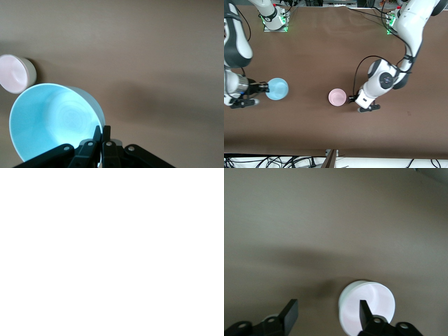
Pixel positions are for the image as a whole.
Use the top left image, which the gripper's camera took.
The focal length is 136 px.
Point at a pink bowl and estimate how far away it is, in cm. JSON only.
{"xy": [12, 73], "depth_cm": 44.2}
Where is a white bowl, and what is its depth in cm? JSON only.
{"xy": [32, 73], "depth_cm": 42.9}
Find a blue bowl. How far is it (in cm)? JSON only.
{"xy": [52, 118], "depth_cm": 19.5}
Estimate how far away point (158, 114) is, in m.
0.39
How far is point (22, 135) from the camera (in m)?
0.17
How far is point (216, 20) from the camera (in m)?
0.32
